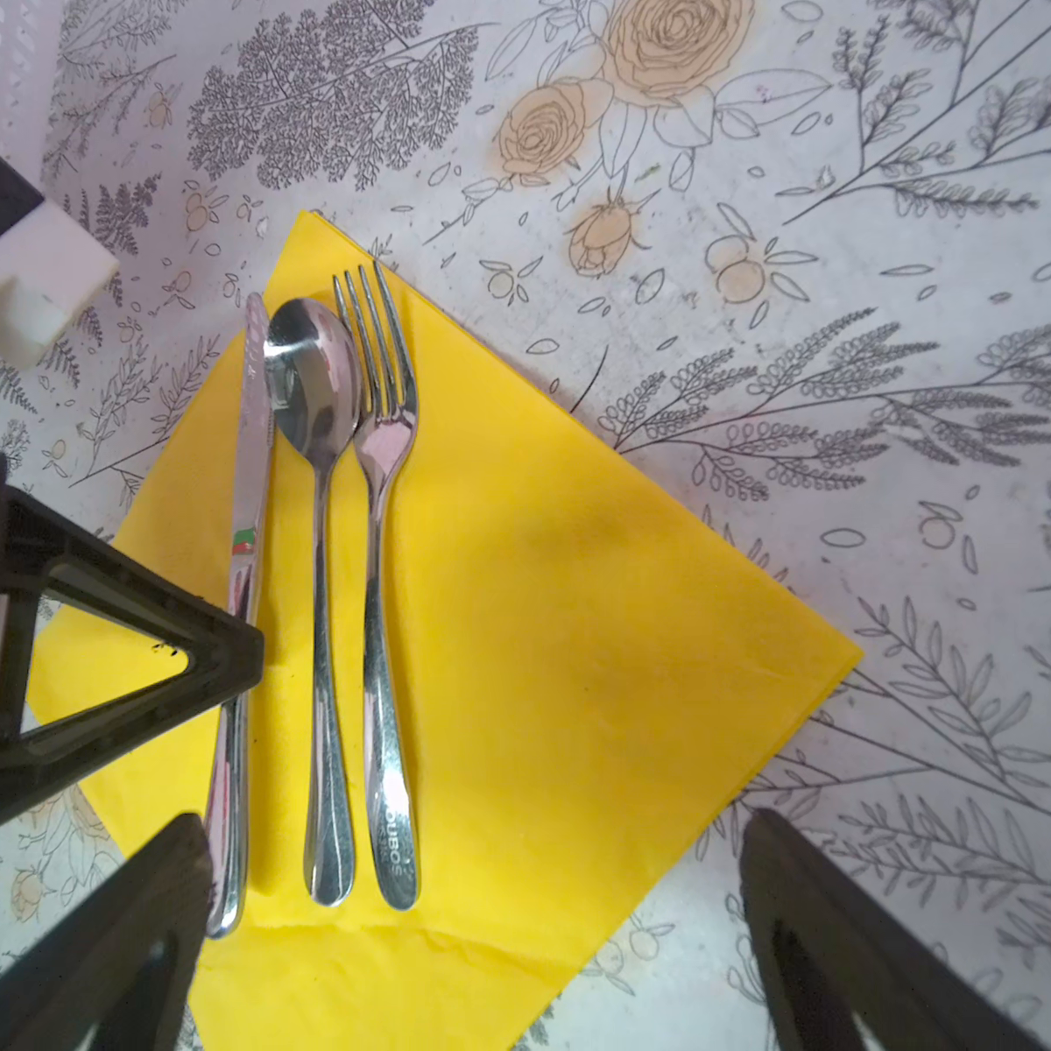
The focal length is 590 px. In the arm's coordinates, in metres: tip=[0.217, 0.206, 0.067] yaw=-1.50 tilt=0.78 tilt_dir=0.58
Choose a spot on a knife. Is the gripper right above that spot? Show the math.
Knife: pixel (226, 804)
Where the gripper would land: (568, 777)
Error right in the image: about -0.102 m
Error up in the image: about -0.014 m
Image right, in the arm's axes = (cos(yaw), sin(yaw)) = (cos(-1.50), sin(-1.50)) = (0.071, -0.997)
Image up, in the arm's axes = (-sin(yaw), cos(yaw)) = (0.997, 0.071)
Move = error right * image right + error up * image up = -0.102 * (0.071, -0.997) + (-0.014) * (0.997, 0.071) = (-0.021, 0.101) m
Target = tip + move = (0.217, 0.206) + (-0.021, 0.101) = (0.196, 0.307) m
Distance to move = sqrt((-0.021)^2 + 0.101^2) = 0.103 m
Lined up (within 0.02 m)? 0.103 >= 0.02, so no
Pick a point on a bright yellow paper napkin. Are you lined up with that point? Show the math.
Bright yellow paper napkin: pixel (611, 666)
Where the gripper would land: (568, 777)
Error right in the image: about 0.012 m
Error up in the image: about 0.024 m
Image right, in the arm's axes = (cos(yaw), sin(yaw)) = (cos(-1.50), sin(-1.50)) = (0.071, -0.997)
Image up, in the arm's axes = (-sin(yaw), cos(yaw)) = (0.997, 0.071)
Move = error right * image right + error up * image up = 0.012 * (0.071, -0.997) + 0.024 * (0.997, 0.071) = (0.025, -0.010) m
Target = tip + move = (0.217, 0.206) + (0.025, -0.010) = (0.242, 0.196) m
Distance to move = sqrt(0.025^2 + (-0.010)^2) = 0.027 m
Lined up (within 0.02 m)? 0.027 >= 0.02, so no
